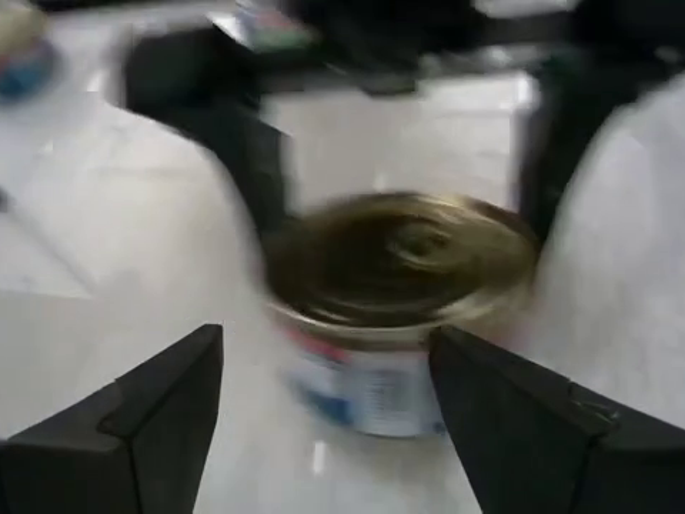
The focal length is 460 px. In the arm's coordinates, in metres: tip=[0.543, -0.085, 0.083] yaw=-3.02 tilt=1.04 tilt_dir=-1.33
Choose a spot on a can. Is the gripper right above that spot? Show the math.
Can: at (397, 264)
Going straight down, the gripper lands at: (347, 416)
Gap right in the image ≈ 0.021 m
Gap up in the image ≈ 0.037 m
Image right, in the arm's axes = (cos(yaw), sin(yaw)) = (cos(-3.02), sin(-3.02)) = (-0.993, -0.121)
Image up, in the arm's axes = (-sin(yaw), cos(yaw)) = (0.121, -0.993)
Move = gap right × image right + gap up × image up = 0.021 × (-0.993, -0.121) + 0.037 × (0.121, -0.993) = (-0.016, -0.039) m
Goal = tip + move = (0.543, -0.085) + (-0.016, -0.039) = (0.527, -0.124) m
Distance to move = √((-0.016)² + (-0.039)²) = 0.042 m
Lined up (within 0.02 m)? 0.042 ≥ 0.02, so no
